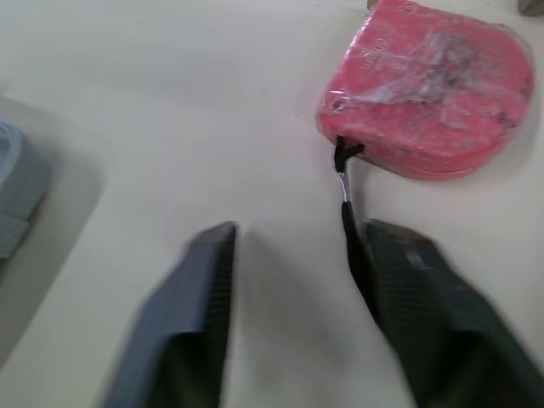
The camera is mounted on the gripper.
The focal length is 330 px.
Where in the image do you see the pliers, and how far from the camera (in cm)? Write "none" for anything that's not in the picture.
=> none
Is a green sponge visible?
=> no
